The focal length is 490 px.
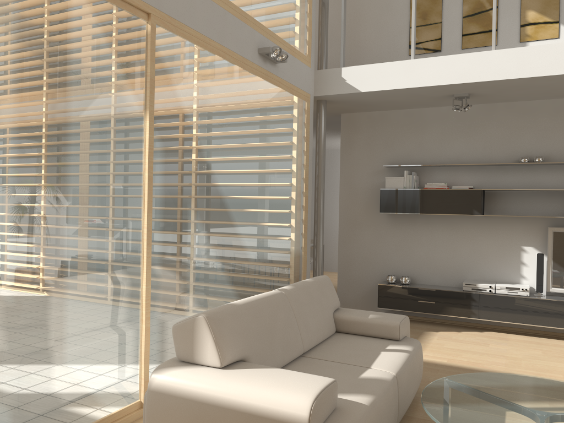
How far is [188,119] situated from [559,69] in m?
3.50

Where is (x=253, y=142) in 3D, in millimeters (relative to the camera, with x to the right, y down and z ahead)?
(-259, -631, 4456)

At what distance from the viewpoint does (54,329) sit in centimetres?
263

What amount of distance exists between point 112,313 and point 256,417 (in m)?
1.27

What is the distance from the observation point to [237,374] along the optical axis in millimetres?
2382

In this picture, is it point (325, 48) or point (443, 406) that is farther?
point (325, 48)

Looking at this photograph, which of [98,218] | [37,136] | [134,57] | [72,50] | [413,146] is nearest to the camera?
[37,136]

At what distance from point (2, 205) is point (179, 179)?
52.4 inches

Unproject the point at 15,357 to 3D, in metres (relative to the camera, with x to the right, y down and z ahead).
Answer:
(-1.32, 0.73, 2.42)

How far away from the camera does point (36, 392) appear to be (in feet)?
8.31

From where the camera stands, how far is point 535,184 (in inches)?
223

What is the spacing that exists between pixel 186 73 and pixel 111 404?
7.51 feet

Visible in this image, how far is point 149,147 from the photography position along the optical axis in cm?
322

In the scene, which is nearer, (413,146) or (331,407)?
(331,407)

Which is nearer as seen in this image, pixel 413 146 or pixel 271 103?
pixel 271 103

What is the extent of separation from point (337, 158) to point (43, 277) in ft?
28.4

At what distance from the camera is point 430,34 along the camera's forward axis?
6.17 m

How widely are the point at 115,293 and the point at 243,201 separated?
5.19ft

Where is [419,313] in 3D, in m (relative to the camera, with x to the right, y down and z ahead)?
(1.67, 1.23, 5.94)

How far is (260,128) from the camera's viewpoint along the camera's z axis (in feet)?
15.0

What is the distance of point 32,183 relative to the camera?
98.0 inches

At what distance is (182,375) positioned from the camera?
2422 mm

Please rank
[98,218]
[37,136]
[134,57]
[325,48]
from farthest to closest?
[325,48] → [134,57] → [98,218] → [37,136]
